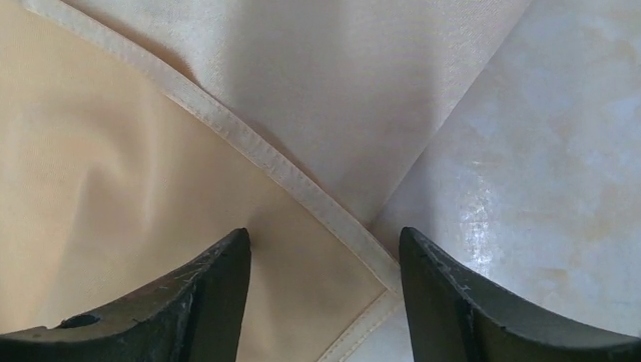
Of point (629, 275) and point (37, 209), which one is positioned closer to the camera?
point (629, 275)

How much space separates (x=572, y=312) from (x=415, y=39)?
0.355 feet

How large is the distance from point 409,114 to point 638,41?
75mm

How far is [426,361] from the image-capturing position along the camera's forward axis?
10.3cm

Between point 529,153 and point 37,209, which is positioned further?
point 37,209

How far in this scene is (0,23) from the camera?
0.15m

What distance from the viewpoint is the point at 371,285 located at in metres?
0.15

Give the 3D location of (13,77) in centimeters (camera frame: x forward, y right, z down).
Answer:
(15.6, -10.9, -3.7)

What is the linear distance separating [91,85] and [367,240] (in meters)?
0.11

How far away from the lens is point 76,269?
0.540 feet

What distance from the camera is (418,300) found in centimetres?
11.2

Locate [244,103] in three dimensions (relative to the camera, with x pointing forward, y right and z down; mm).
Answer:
(148, -26, -26)

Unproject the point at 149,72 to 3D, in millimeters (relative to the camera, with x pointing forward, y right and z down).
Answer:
(150, -58, -37)

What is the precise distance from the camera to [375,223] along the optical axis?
149mm

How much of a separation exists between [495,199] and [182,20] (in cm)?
12.1

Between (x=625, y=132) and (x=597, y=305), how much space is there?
60 millimetres

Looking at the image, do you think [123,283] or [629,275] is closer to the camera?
[629,275]

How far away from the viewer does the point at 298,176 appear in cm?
14.9

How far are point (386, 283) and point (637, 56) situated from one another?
0.11 meters

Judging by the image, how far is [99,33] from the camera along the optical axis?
149 mm

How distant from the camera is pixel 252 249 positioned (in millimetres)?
155
